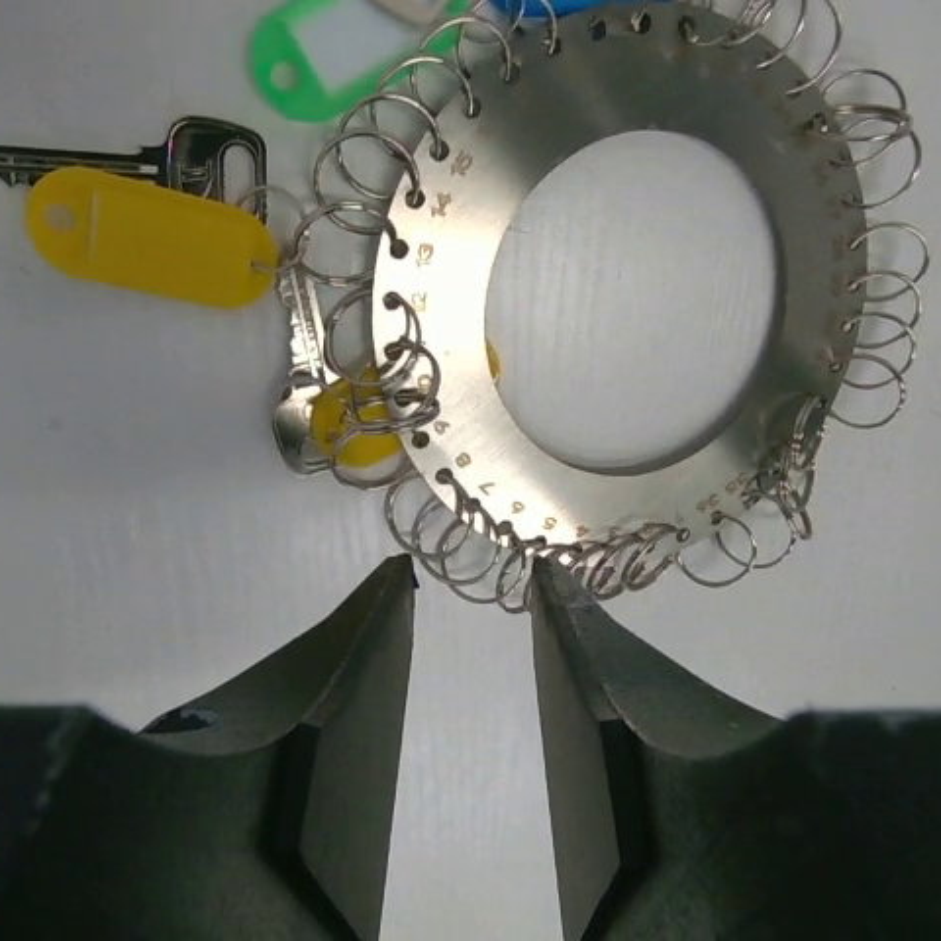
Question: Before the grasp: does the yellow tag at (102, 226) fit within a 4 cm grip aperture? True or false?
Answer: True.

